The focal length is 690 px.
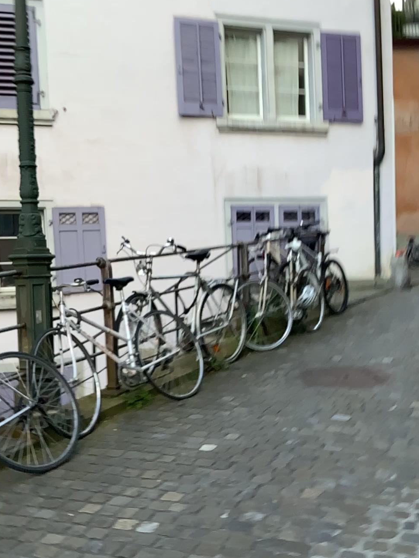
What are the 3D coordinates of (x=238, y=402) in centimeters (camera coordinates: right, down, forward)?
(19, 83, 460)

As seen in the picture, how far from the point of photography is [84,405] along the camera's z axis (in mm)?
4518

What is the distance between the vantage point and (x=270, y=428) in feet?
13.2

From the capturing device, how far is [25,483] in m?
3.38

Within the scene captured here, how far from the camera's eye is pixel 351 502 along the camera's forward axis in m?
2.99

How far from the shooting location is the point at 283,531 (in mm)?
2756

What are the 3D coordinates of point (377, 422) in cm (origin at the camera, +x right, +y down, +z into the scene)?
(100, 85, 406)

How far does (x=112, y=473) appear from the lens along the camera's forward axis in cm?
344

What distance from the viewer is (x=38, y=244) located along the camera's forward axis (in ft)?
13.5

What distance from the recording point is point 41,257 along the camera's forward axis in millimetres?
4089

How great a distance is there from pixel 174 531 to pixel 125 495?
17.2 inches

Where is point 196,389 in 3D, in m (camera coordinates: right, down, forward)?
(-0.09, 0.80, 4.96)

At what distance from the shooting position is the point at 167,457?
3634mm
